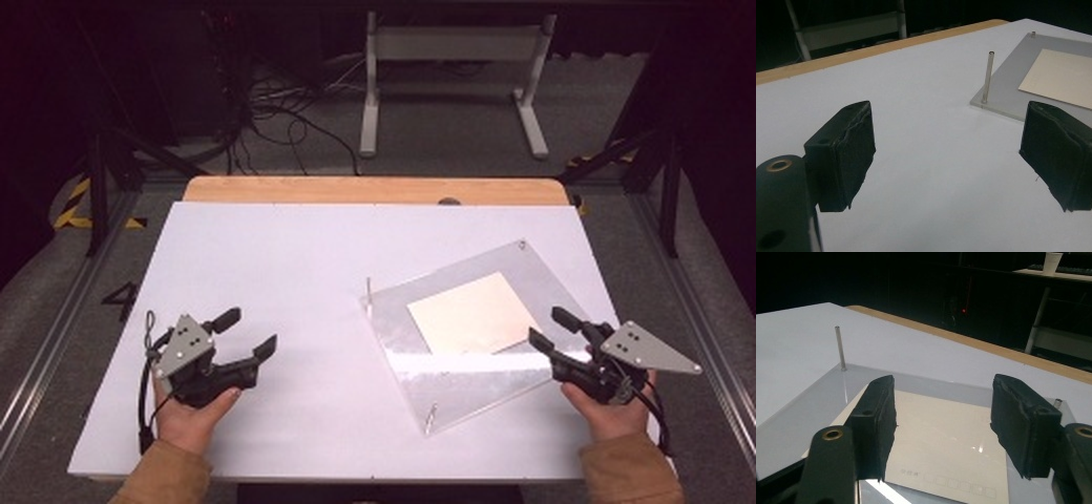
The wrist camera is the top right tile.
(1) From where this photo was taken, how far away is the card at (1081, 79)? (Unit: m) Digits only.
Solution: 0.348
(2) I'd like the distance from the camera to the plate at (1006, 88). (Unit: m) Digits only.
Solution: 0.326
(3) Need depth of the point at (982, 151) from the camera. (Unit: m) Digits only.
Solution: 0.229
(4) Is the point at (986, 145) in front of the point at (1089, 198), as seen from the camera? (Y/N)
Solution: N
